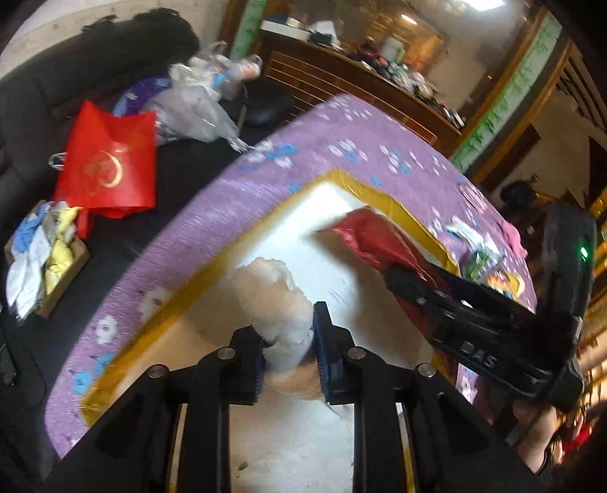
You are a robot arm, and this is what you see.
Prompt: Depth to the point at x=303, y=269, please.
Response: Estimated at 0.184 metres.

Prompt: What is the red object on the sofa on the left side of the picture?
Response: It is a red bag with a gold-coloured design on it.

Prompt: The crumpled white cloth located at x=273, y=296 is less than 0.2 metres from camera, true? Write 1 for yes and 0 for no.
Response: 1

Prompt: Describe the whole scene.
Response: A black gripper holds a soft, pale item above a white surface with a shiny gold border, which rests on a table with a floral cover. A second black gripper on the right holds something red and shiny. Around the table are a black sofa with bags and a box on it, and a cluttered wooden piece of furniture at the back.

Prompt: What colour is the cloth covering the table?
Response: Purple with white and blue flowers

